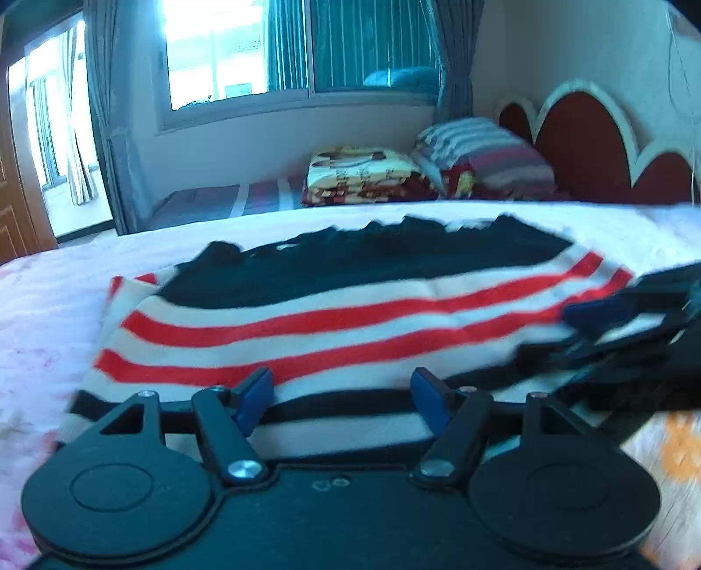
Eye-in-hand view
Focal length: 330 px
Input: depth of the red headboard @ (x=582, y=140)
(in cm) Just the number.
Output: 104.6
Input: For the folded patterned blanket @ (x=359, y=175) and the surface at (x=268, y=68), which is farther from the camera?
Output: surface at (x=268, y=68)
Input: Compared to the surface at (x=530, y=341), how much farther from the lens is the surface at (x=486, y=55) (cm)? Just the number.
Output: 119.8
